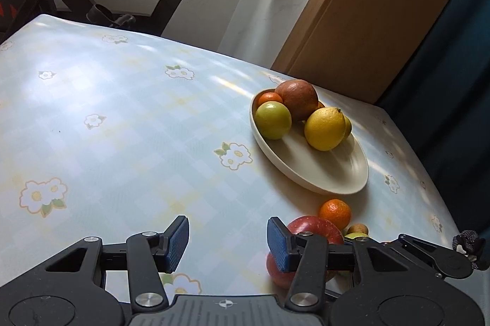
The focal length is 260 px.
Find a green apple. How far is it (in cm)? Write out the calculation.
Position in the image: (273, 119)
Endpoints: (264, 102), (282, 137)
Size in the image = √((282 − 264)² + (137 − 102)²) = 39 px
Actual size ≈ 4.7 cm
Depth = focal length × actual size / size in the image = 260 × 4.7 / 39 = 31.3 cm
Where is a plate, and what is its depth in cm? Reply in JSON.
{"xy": [340, 170], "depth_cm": 35.5}
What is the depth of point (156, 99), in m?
0.313
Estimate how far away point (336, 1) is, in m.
0.423
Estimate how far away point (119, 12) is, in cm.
68.6
